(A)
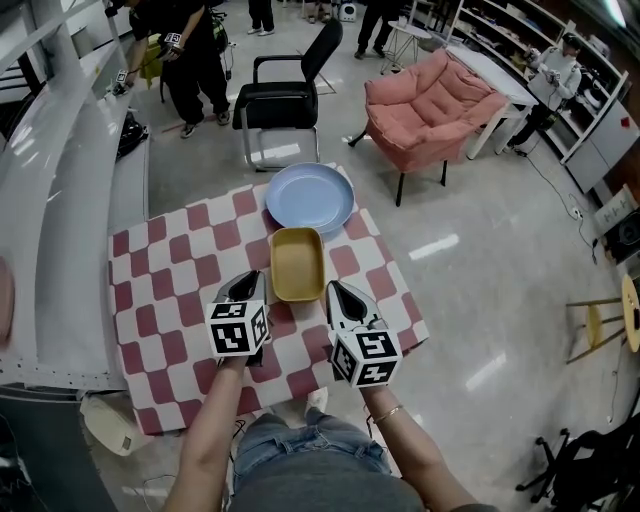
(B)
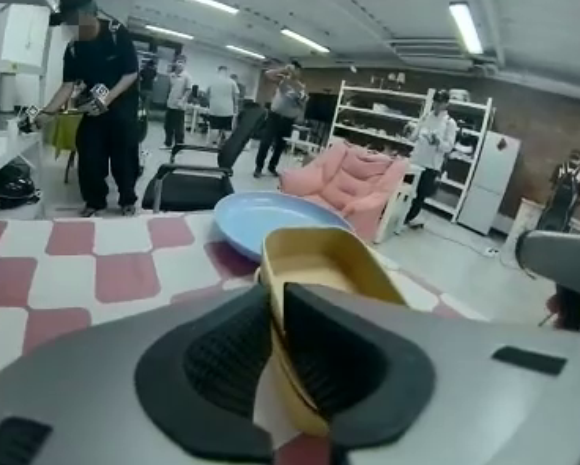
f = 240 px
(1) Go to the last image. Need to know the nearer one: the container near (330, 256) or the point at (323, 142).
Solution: The container near (330, 256).
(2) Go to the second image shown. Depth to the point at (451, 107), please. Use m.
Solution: Roughly 3.24 m.
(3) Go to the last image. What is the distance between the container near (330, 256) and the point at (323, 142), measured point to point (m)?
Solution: Roughly 5.28 m.
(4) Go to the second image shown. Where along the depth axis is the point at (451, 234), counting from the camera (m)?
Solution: Roughly 3.02 m.
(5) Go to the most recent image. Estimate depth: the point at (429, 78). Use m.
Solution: Roughly 3.44 m.
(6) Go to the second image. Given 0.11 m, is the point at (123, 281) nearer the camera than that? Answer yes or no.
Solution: No.
